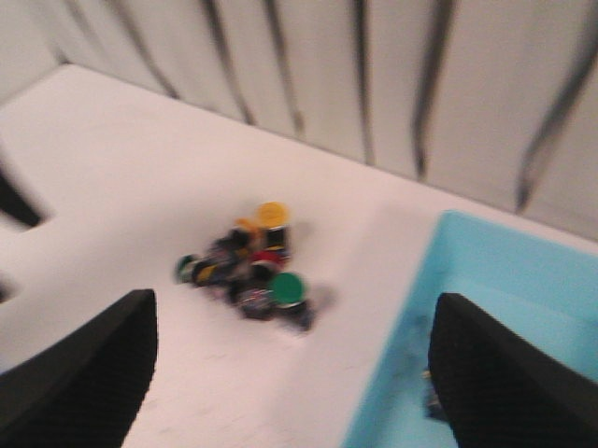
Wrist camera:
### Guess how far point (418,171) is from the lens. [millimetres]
624 mm

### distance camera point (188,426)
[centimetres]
46.0 cm

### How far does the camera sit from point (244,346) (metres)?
0.507 m

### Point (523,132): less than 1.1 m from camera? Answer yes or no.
Yes

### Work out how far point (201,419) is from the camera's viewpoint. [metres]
0.462 m

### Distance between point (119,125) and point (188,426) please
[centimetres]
52.8 cm

